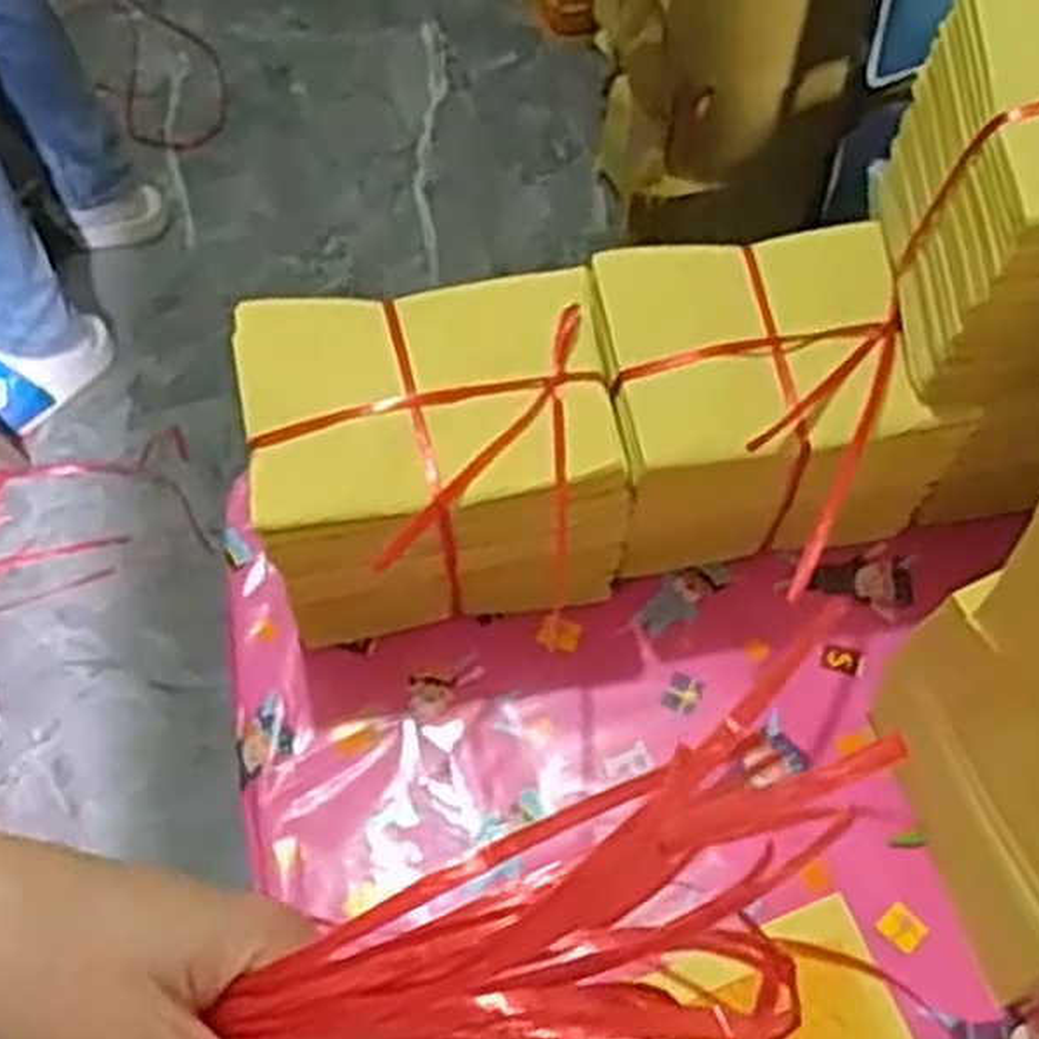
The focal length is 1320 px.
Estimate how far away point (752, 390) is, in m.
0.603
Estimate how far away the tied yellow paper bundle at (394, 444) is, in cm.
64.8
